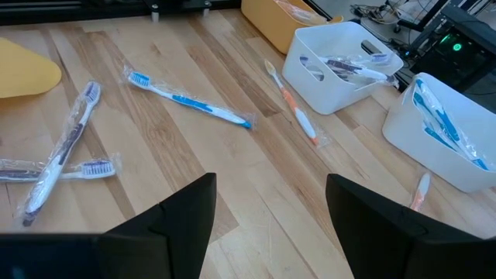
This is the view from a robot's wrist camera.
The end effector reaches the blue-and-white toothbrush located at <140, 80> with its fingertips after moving 6.2 in left, 0.5 in up and 10.1 in forward.
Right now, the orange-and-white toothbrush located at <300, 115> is 12.3 in from the gripper tips.
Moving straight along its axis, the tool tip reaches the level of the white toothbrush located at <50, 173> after 4.7 in.
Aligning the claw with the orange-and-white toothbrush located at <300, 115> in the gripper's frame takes 2.9 in right and 2.0 in down.
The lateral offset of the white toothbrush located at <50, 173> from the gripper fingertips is 8.0 in left.
